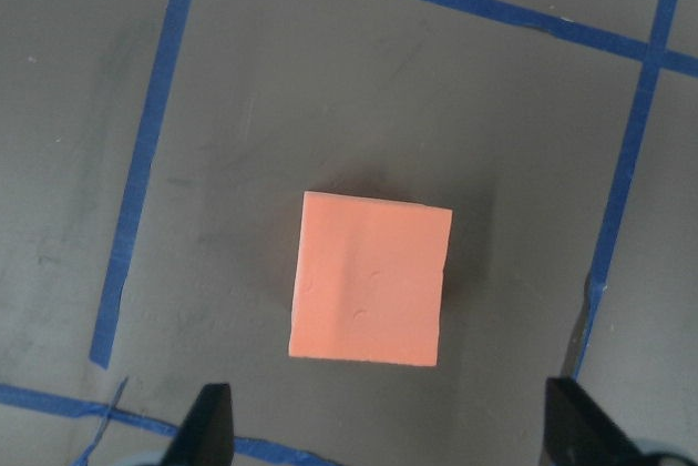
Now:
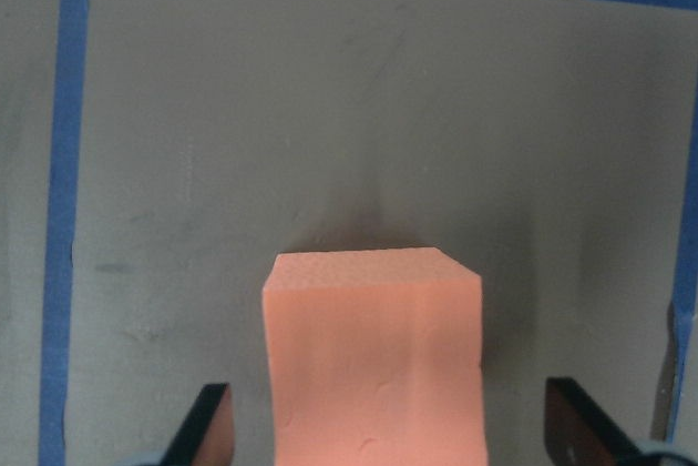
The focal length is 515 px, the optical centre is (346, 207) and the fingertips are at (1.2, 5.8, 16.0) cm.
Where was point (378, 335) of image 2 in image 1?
[376, 239]
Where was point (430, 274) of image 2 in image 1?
[417, 206]
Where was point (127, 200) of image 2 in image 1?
[199, 132]
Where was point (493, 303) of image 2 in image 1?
[458, 252]
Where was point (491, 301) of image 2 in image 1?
[456, 250]
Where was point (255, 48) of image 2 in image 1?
[312, 35]
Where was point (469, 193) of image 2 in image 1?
[451, 168]
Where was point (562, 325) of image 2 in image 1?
[506, 278]
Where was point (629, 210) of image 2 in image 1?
[567, 199]
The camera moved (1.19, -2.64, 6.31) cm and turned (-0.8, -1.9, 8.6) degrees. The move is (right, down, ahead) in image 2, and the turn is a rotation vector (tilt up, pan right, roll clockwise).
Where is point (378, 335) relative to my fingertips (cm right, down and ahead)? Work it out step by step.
Match in image 1: (376, 239)
Lens distortion: small
With the camera's turn undone = (376, 239) rotated by (0.8, 1.9, -8.6) degrees = (397, 226)
Parallax in y = 226 - 335 = -109 px
Pixels from centre = 226 - 207 = 19 px
Depth = (focal length * move down - pixels from centre * move ahead) / parallax = (515 * (-2.64) - 19 * 6.31) / (-109) = (-1359.6 - 119.89) / (-109) = -1479.49 / (-109) = 13.6 cm
Right of the camera = (x - centre x) * depth / focal length = (378 - 346) * 13.6 / 515 = 0.8 cm
Down from the camera = (y - centre y) * depth / focal length = (335 - 207) * 13.6 / 515 = 3.4 cm
Offset = (right, down, depth) - fingertips = (0.8, 3.4, 13.6) - (1.2, 5.8, 16.0) = (-0.4, -2.4, -2.4) cm
Between the fingers? no
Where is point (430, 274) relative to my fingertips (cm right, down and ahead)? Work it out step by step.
Match in image 1: (417, 206)
Lens distortion: small
With the camera's turn undone = (417, 206) rotated by (0.8, 1.9, -8.6) degrees = (433, 187)
Parallax in y = 187 - 274 = -87 px
Pixels from centre = 187 - 207 = -20 px
Depth = (focal length * move down - pixels from centre * move ahead) / parallax = (515 * (-2.64) - (-20) * 6.31) / (-87) = (-1359.6 - (-126.2)) / (-87) = -1233.4 / (-87) = 14.2 cm
Right of the camera = (x - centre x) * depth / focal length = (430 - 346) * 14.2 / 515 = 2.3 cm
Down from the camera = (y - centre y) * depth / focal length = (274 - 207) * 14.2 / 515 = 1.8 cm
Offset = (right, down, depth) - fingertips = (2.3, 1.8, 14.2) - (1.2, 5.8, 16.0) = (1.1, -4.0, -1.8) cm
Between the fingers? no
